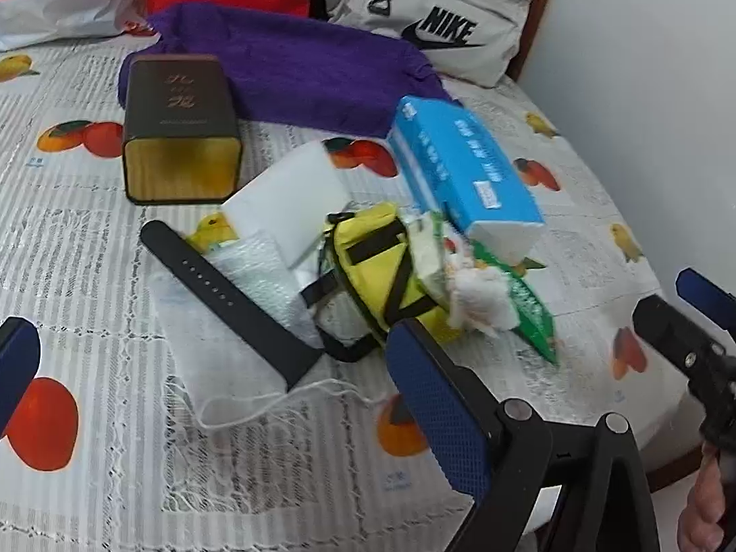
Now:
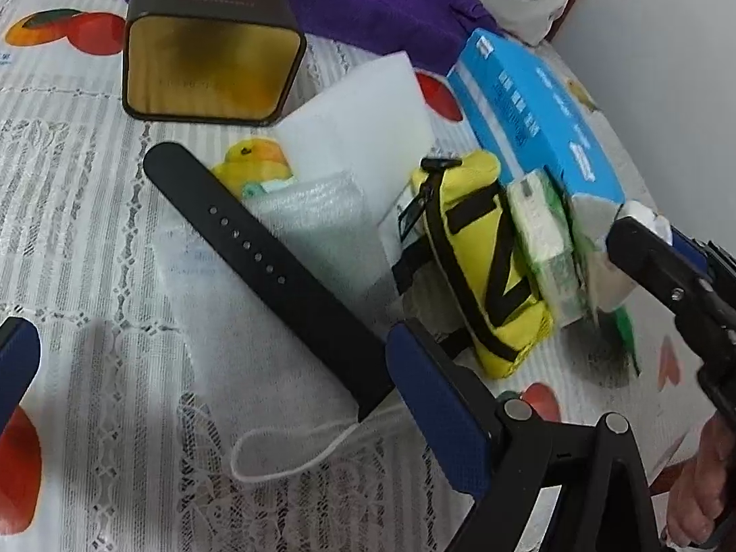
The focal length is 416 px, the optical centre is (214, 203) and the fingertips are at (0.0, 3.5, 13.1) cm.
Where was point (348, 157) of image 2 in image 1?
[267, 222]
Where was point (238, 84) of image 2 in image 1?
[206, 174]
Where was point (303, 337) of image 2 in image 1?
[246, 340]
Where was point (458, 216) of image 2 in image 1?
[358, 252]
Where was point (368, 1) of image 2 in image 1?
[315, 88]
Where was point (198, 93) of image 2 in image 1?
[178, 183]
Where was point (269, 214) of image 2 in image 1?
[221, 262]
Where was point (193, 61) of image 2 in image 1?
[173, 161]
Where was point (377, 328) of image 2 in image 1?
[296, 332]
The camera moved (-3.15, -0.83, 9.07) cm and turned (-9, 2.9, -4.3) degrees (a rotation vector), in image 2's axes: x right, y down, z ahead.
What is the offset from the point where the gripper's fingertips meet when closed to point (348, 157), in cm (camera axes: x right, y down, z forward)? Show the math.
Match in image 1: (267, 222)
Lens distortion: small
Without the rotation = (267, 222) rotated by (9, -2.9, 4.3) degrees = (247, 160)
Disparity in x = 247 − 348 = -101 px
Pixels from centre = 247 − 214 = 33 px
Depth = (focal length × move right − pixels from centre × move ahead) ÷ disparity = (416 × (-3.15) − 33 × 9.07) ÷ (-101) = (-1310.4 − 299.31) ÷ (-101) = -1609.71 ÷ (-101) = 15.9 cm
Right of the camera ≈ 5.3 cm
Down from the camera ≈ -1.8 cm
Offset = (right, down, depth) − fingertips = (5.3, -1.8, 15.9) − (0.0, 3.5, 13.1) = (5.3, -5.3, 2.8) cm
Between the fingers? no
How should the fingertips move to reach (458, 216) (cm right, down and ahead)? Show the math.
Match in image 1: (358, 252)
Lens distortion: too large to triangulate
Depth by eye ≈ 15.7 cm
Right of the camera ≈ 10.5 cm
Down from the camera ≈ 0.6 cm
Offset = (right, down, depth) − fingertips = (10.5, 0.6, 15.7) − (0.0, 3.5, 13.1) = (10.5, -2.9, 2.6) cm
Between the fingers? no
